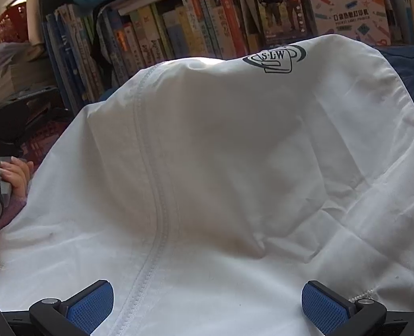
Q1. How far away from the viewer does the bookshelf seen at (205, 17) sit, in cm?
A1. approximately 45.1 cm

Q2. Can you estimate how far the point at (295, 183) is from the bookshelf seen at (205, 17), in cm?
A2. approximately 38.5 cm

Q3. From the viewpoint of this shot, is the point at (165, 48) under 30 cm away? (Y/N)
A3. N

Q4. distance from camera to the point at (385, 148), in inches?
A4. approximately 5.3 in

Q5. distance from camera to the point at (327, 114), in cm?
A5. approximately 16.9 cm

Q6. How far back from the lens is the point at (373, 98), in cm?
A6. approximately 15.2 cm

